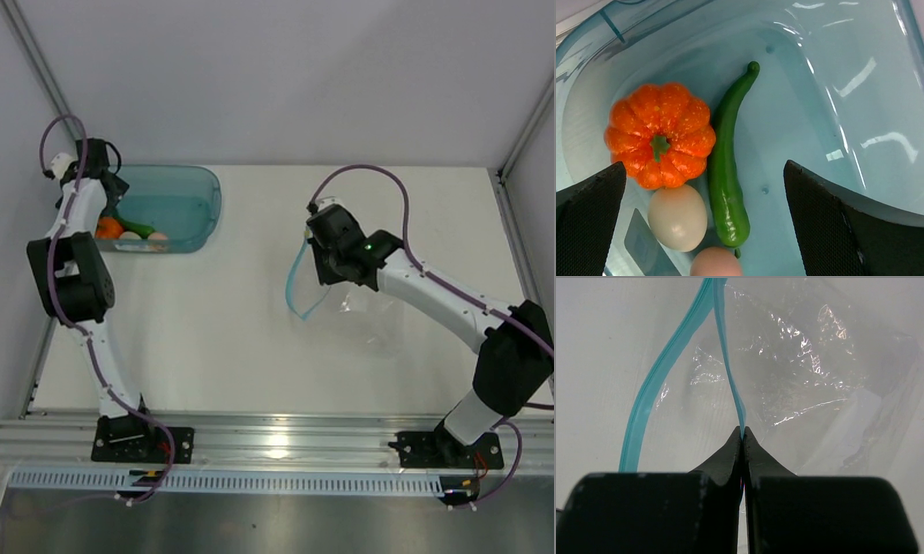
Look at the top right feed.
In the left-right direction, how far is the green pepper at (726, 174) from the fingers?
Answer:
0.019 meters to the right
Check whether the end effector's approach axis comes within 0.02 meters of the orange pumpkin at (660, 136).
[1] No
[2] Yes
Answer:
1
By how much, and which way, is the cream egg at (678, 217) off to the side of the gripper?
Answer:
0.019 meters to the left
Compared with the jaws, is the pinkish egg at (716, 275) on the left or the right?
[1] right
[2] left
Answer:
1
